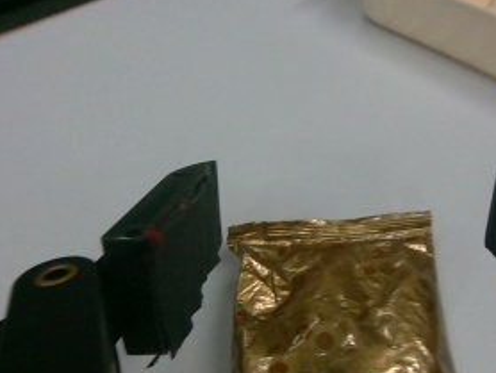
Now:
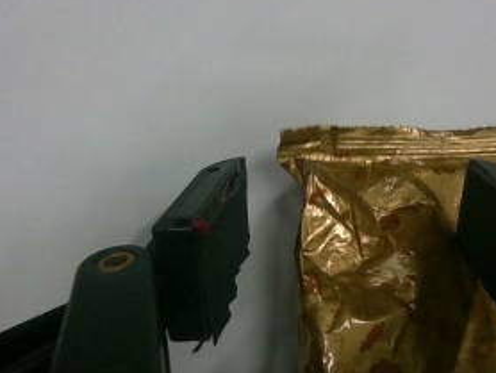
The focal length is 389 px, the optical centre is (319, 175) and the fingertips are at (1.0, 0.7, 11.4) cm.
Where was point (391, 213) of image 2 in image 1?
[300, 275]
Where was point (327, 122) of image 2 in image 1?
[259, 220]
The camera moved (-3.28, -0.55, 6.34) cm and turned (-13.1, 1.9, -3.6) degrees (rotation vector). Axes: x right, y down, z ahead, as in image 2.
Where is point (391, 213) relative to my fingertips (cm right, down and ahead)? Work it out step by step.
In image 1: (300, 275)
Lens distortion: small
Without the rotation = (300, 275) rotated by (13.1, -1.9, 3.6) degrees = (284, 182)
Disparity in x = 284 - 391 = -107 px
Pixels from centre = 284 - 319 = -35 px
Depth = (focal length * move right - pixels from centre * move ahead) / disparity = (389 * (-3.28) - (-35) * 6.34) / (-107) = (-1275.92 - (-221.9)) / (-107) = -1054.02 / (-107) = 9.9 cm
Right of the camera = (x - centre x) * depth / focal length = (391 - 319) * 9.9 / 389 = 1.8 cm
Down from the camera = (y - centre y) * depth / focal length = (213 - 175) * 9.9 / 389 = 1.0 cm
Offset = (right, down, depth) - fingertips = (1.8, 1.0, 9.9) - (1.0, 0.7, 11.4) = (0.8, 0.3, -1.5) cm
If I closed now, would that point be between the fingertips? yes
